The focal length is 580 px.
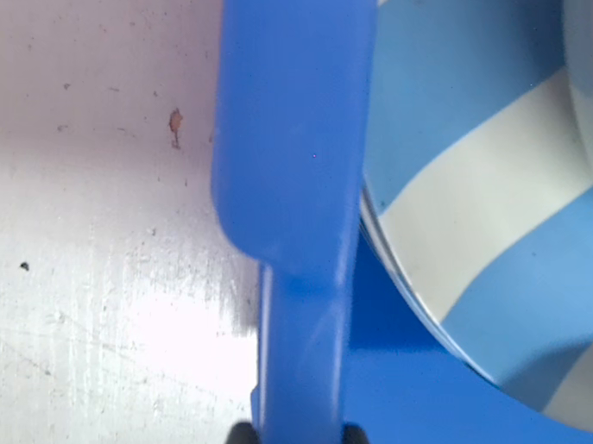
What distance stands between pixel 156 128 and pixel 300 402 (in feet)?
0.33

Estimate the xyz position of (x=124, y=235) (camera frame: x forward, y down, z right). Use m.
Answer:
(0.172, 0.003, -0.050)

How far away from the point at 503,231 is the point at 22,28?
133mm

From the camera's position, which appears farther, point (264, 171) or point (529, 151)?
point (529, 151)

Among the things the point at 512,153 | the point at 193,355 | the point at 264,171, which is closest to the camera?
the point at 264,171

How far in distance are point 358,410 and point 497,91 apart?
0.08 m

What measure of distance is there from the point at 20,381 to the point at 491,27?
0.524 feet

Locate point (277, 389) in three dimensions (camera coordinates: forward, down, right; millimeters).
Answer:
(86, 21, -3)

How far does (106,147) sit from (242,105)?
0.10 meters

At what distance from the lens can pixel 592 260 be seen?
0.14m

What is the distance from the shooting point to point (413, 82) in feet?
0.40

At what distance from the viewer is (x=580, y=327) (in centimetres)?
14.7

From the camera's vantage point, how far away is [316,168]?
0.246 feet

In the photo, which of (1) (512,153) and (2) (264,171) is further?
(1) (512,153)

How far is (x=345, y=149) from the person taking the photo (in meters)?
0.07

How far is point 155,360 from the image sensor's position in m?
0.18

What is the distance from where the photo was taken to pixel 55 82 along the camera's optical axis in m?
0.16

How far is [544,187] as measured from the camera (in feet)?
0.44

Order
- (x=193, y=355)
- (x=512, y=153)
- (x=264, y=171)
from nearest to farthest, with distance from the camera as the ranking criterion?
(x=264, y=171)
(x=512, y=153)
(x=193, y=355)

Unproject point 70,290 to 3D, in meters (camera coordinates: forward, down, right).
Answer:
(0.174, 0.017, -0.066)

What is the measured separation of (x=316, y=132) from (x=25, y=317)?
0.13 meters

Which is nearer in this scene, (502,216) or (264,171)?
(264,171)

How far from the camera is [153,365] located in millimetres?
186
